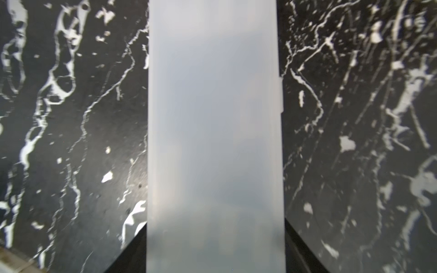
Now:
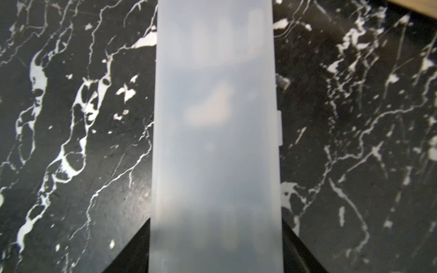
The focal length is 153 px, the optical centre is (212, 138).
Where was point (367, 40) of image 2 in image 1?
out of view
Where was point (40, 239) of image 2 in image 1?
[42, 156]
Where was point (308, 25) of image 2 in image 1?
out of view
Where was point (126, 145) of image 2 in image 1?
[110, 63]
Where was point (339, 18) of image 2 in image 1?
out of view
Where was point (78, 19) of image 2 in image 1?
out of view
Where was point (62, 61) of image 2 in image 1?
out of view
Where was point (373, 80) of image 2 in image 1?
out of view
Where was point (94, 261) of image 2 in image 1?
[93, 167]
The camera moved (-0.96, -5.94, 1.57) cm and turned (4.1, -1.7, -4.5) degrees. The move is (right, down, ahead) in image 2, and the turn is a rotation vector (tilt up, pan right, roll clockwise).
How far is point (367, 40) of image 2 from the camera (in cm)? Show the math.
Match in image 1: out of view, so can't triangulate
Depth ~ 10.6 cm
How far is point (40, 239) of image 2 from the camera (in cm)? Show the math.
Match in image 1: (42, 156)
Lens distortion: small, but non-square pixels can throw off triangulation
Depth ~ 11.6 cm
